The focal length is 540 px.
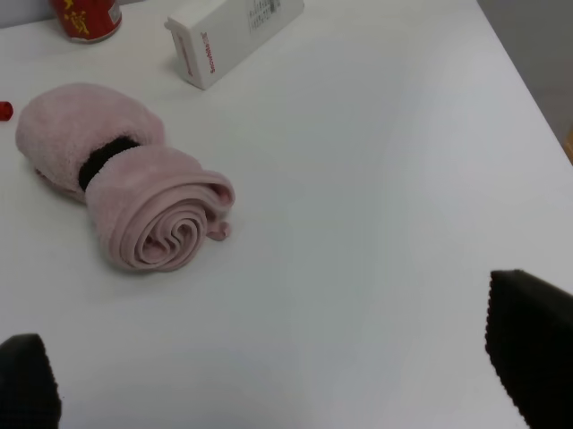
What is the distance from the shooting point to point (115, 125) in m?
0.337

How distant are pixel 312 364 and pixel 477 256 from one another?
125mm

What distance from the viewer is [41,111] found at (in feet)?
1.115

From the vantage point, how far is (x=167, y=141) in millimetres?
416

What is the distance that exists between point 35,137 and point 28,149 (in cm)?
1.4

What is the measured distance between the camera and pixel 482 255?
1.114 feet

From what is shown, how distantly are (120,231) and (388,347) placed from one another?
16.0 cm

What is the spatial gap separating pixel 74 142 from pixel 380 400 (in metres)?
0.229

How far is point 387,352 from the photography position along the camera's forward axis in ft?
0.992

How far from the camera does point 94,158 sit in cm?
33.8

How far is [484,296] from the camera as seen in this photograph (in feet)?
1.056

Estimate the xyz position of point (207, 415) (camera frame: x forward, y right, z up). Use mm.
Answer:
(285, -42, -104)

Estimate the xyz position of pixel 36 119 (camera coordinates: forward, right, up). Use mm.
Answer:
(339, -155, 59)

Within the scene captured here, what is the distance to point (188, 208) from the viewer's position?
31.5 centimetres

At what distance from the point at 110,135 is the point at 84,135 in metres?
0.015

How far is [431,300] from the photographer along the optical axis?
0.322m

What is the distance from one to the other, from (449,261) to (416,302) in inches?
1.46

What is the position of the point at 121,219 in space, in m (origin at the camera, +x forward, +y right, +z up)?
(0.293, -0.089, -0.002)
